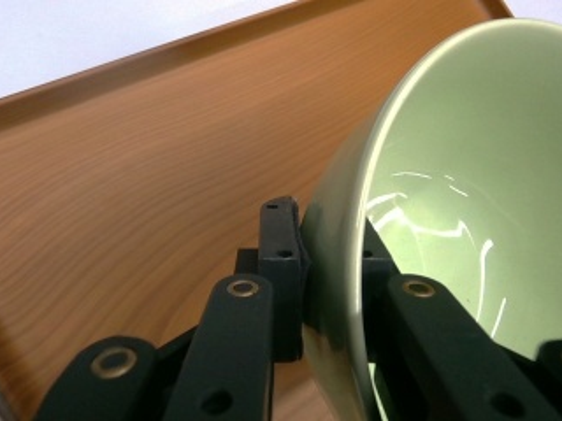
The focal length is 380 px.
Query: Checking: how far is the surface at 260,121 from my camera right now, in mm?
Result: 202
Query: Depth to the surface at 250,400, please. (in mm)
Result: 49
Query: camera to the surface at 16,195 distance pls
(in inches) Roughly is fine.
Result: 6
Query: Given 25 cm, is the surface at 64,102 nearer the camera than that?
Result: Yep
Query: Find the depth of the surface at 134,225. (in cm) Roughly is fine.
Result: 17
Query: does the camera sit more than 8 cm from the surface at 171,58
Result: Yep
